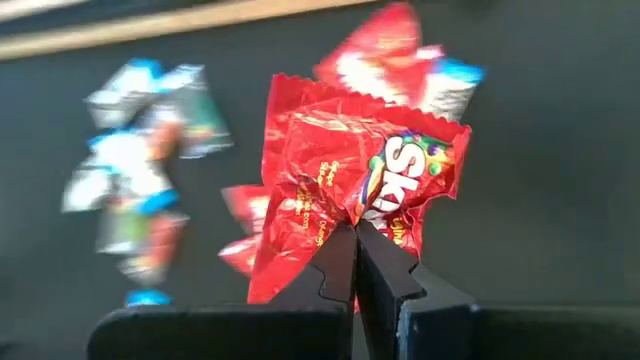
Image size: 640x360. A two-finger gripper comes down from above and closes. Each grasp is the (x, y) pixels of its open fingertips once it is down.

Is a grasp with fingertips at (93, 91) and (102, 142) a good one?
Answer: No

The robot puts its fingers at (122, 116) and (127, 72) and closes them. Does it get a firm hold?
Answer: No

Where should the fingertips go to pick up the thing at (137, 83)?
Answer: [[111, 73], [126, 122]]

